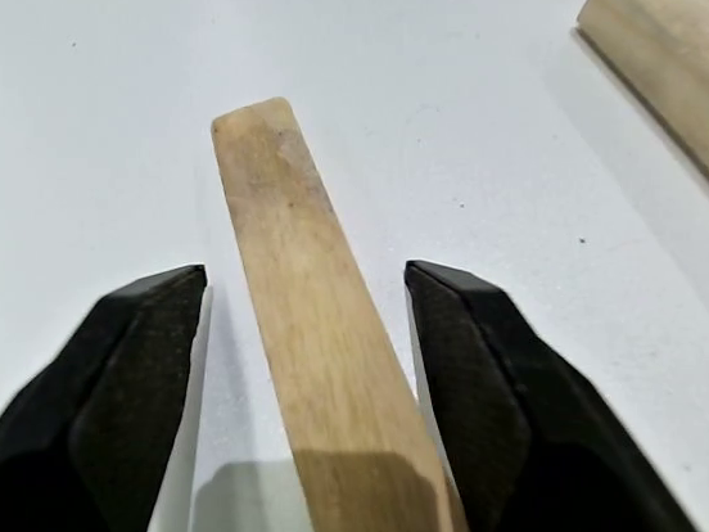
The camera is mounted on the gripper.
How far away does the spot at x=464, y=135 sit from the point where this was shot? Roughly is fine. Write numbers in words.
Five inches.
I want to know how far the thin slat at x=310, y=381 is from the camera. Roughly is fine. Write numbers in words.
Three inches.
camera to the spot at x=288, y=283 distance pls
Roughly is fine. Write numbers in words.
Four inches.
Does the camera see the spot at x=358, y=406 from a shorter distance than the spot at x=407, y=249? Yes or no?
Yes.
